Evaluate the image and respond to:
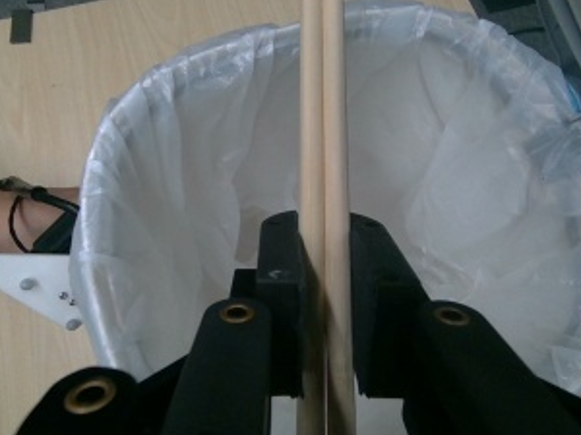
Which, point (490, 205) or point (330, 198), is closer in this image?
point (330, 198)

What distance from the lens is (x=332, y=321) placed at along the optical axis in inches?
3.56

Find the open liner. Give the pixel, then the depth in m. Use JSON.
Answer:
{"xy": [458, 176], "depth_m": 0.231}

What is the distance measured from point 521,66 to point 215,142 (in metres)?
0.15

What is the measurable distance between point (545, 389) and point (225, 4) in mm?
516

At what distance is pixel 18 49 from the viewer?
445 millimetres

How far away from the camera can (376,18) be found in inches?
7.58

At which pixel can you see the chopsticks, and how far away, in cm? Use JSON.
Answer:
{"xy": [324, 107], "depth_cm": 10.7}

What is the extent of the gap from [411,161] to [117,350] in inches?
8.62

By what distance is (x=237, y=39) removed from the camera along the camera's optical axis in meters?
0.18

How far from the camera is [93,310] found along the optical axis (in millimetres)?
146

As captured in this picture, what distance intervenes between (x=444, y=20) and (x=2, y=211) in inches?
12.52

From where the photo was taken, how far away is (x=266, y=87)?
20.3 cm

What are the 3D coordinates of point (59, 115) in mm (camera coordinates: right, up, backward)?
(-241, 107, -428)

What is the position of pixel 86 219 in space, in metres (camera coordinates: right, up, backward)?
(-0.076, -0.001, -0.155)

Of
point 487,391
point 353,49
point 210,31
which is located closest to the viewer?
point 487,391

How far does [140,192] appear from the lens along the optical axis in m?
0.18

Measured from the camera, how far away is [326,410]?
88 millimetres

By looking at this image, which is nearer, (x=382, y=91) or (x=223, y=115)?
(x=223, y=115)
